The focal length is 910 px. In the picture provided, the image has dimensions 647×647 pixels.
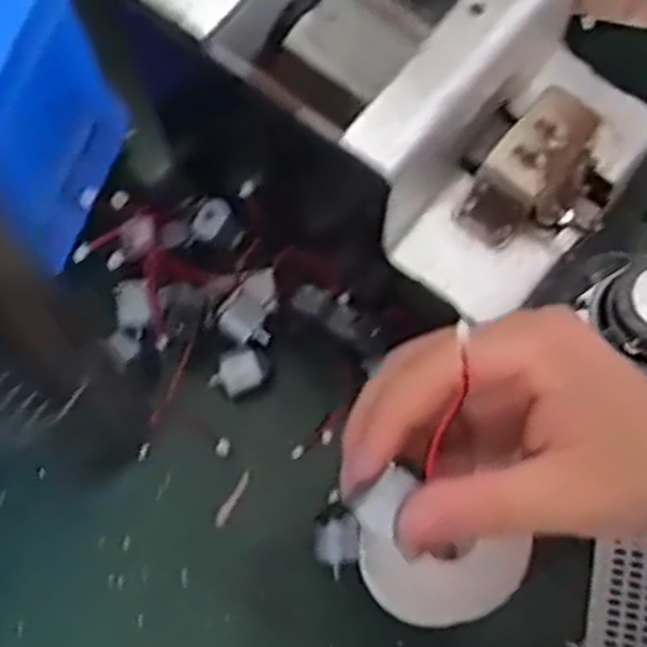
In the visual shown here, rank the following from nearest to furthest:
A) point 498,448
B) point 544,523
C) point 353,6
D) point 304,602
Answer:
1. point 544,523
2. point 498,448
3. point 353,6
4. point 304,602

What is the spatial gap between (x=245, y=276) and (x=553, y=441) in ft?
0.680

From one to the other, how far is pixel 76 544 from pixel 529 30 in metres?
0.292

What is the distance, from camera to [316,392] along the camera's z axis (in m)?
0.425

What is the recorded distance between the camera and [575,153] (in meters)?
0.365

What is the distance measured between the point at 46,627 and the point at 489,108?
28.5 cm

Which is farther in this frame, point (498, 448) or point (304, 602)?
point (304, 602)

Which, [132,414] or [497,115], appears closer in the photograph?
[497,115]

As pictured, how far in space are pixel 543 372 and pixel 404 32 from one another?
154 millimetres

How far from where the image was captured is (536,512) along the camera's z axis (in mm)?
247

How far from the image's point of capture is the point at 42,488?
40.0cm

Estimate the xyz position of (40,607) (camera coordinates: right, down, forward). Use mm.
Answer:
(-123, 124, 389)

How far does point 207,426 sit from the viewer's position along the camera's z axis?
0.425m

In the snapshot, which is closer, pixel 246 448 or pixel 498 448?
pixel 498 448

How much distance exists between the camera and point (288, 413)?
426mm

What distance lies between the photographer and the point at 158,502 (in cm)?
41.0

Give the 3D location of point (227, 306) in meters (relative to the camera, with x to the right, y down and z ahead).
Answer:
(-0.044, -0.007, 0.414)

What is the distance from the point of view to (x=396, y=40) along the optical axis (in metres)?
0.343

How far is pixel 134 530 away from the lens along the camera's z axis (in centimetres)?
40.4

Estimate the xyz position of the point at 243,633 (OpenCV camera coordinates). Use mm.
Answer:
(-35, 136, 390)

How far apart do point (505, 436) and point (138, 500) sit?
0.193 meters

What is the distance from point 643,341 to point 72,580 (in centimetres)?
27.6

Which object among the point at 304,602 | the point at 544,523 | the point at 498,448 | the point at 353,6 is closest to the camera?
the point at 544,523
